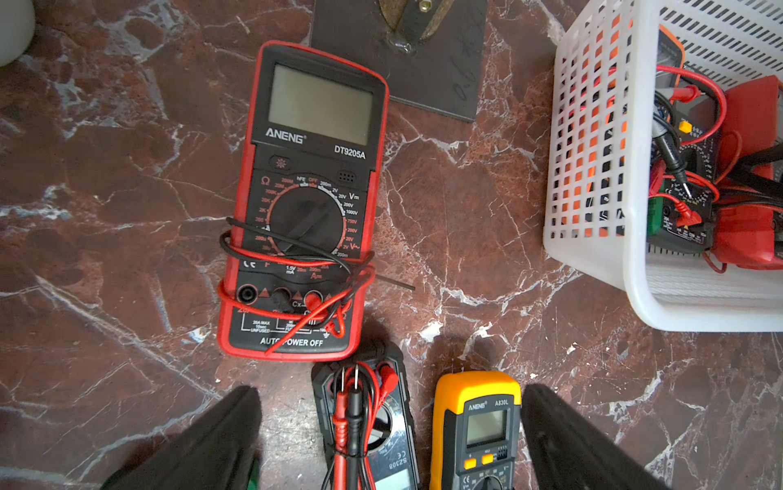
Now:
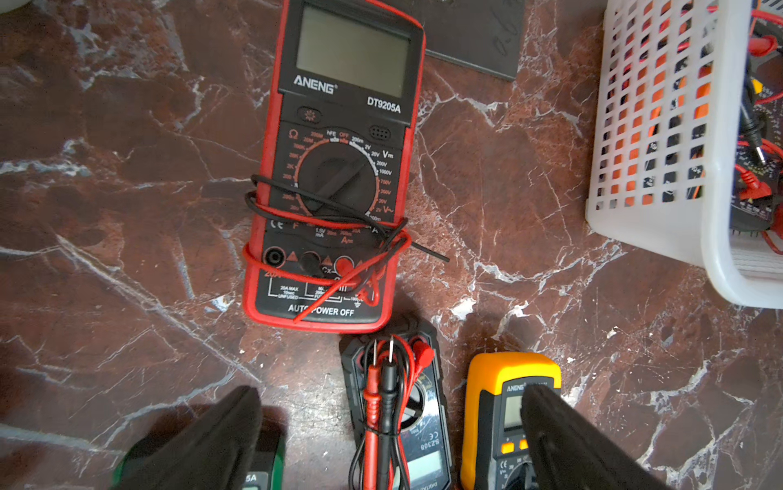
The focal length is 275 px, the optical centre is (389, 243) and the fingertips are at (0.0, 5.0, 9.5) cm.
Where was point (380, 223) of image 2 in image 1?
[346, 260]
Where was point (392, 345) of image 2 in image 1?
[357, 373]
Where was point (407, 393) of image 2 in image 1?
[372, 417]
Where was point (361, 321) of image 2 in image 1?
[330, 350]
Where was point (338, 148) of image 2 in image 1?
[307, 192]
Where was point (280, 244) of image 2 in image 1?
[252, 282]
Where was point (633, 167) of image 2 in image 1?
[577, 202]
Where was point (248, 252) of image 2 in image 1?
[222, 290]
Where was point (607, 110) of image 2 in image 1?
[557, 148]
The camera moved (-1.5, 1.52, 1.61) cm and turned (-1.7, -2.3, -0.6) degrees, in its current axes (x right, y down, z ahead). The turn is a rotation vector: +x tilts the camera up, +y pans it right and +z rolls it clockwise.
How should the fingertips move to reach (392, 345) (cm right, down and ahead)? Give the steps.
Match in image 1: (357, 373)
Lens distortion: small
Without the rotation = (357, 373) rotated by (1.7, 2.3, 0.6) degrees = (367, 362)
Parallax in x = 367 - 392 = -25 px
Pixels from centre = 367 - 389 = -22 px
Depth = (focal length * move right - pixels from centre * move ahead) / parallax = (275 * (-1.5) - (-22) * 1.61) / (-25) = (-412.5 - (-35.42)) / (-25) = -377.08 / (-25) = 15.1 cm
Right of the camera ≈ 0.2 cm
Down from the camera ≈ 5.2 cm
Offset = (right, down, depth) - fingertips = (0.2, 5.2, 15.1) - (0.0, 5.0, 9.5) = (0.2, 0.2, 5.6) cm
Between the fingers? no
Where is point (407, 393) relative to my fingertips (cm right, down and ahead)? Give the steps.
Match in image 1: (372, 417)
Lens distortion: small
Without the rotation = (372, 417) rotated by (1.7, 2.3, 0.6) degrees = (382, 405)
Parallax in x = 382 - 407 = -25 px
Pixels from centre = 382 - 389 = -7 px
Depth = (focal length * move right - pixels from centre * move ahead) / parallax = (275 * (-1.5) - (-7) * 1.61) / (-25) = (-412.5 - (-11.27)) / (-25) = -401.23 / (-25) = 16.0 cm
Right of the camera ≈ 1.1 cm
Down from the camera ≈ 8.1 cm
Offset = (right, down, depth) - fingertips = (1.1, 8.1, 16.0) - (0.0, 5.0, 9.5) = (1.1, 3.1, 6.5) cm
Between the fingers? no
